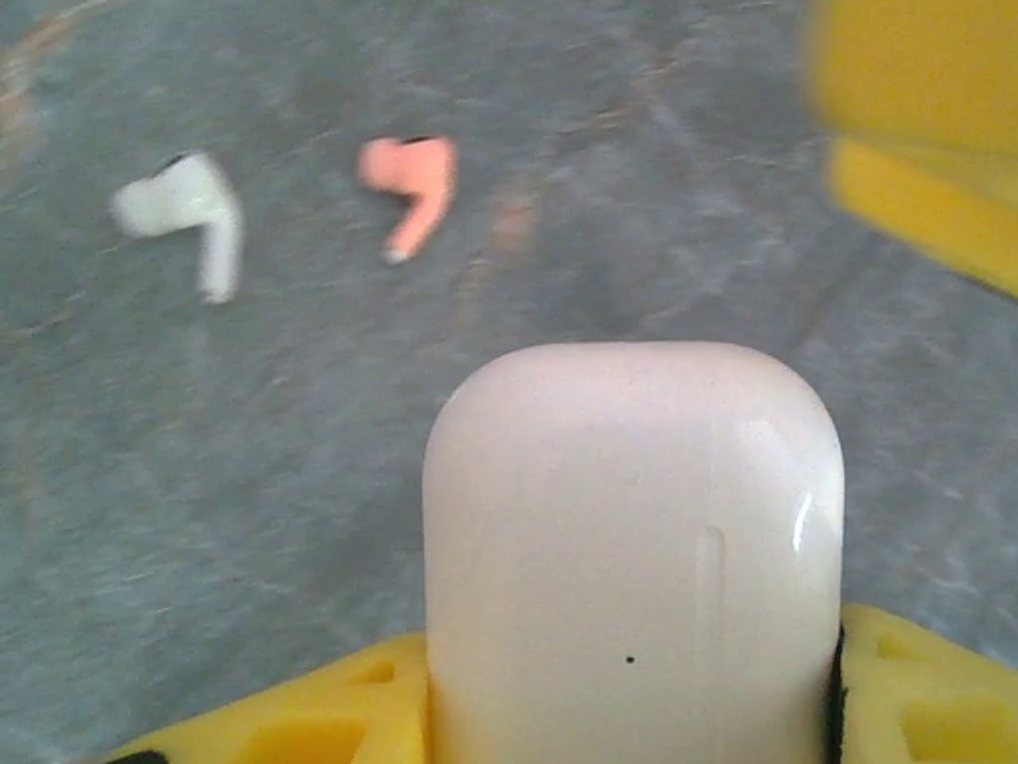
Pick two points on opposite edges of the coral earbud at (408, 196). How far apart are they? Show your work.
True span ≈ 2.8 cm
Edges: (406, 141), (411, 258)
Apparent span = √((411 − 406)² + (258 − 141)²) = 117 px
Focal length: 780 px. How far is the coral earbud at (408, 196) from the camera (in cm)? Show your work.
Distance from the camera = focal length × true span / apparent span = 780 × 2.8 / 117 = 18.7 cm
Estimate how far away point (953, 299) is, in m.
0.271
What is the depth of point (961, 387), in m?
0.266
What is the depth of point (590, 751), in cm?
7.2
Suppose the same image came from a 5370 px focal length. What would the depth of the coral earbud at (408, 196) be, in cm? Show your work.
Distance from the camera = focal length × true span / apparent span = 5370 × 2.8 / 117 = 128.5 cm
